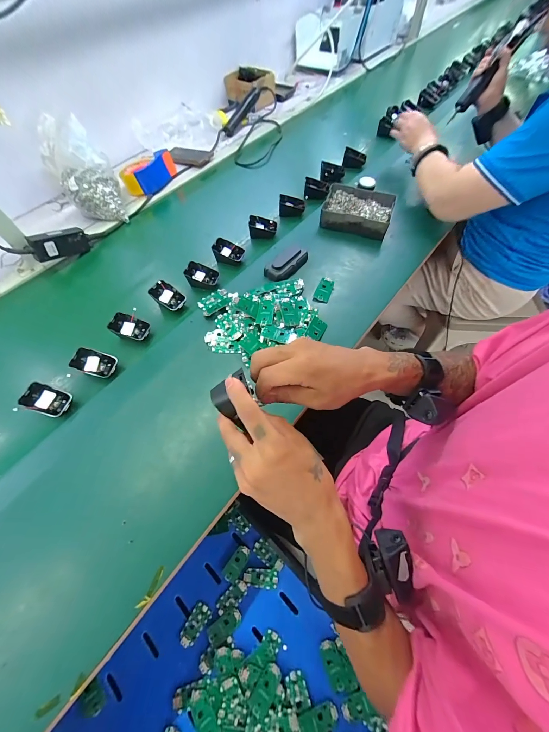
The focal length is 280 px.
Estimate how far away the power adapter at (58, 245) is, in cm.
64.4
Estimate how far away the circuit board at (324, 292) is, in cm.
57.9
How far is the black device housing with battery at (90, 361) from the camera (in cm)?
50.0
